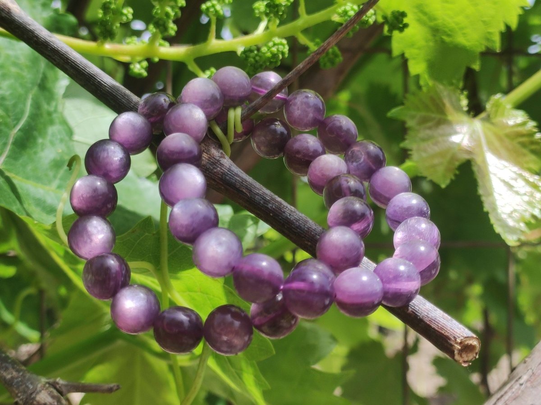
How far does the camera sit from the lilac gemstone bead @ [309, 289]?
About 14.6 cm
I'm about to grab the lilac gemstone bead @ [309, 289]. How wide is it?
About 1.0 cm
